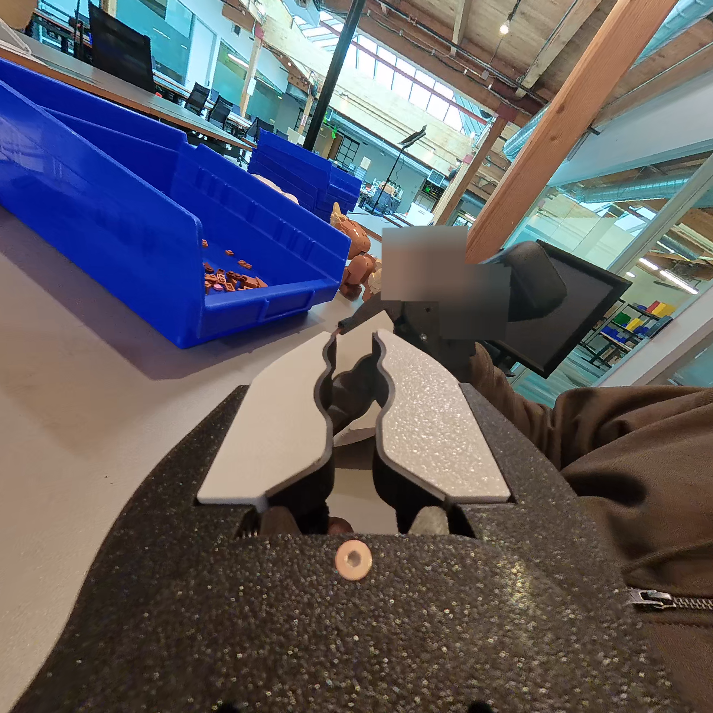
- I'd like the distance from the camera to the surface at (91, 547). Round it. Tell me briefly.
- Estimated at 12 cm.
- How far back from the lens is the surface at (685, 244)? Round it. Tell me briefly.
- Roughly 443 cm.
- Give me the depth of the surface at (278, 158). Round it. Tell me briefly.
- 91 cm, roughly.
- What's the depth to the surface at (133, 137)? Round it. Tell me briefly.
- 35 cm or so.
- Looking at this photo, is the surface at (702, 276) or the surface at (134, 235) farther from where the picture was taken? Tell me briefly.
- The surface at (702, 276), by depth.
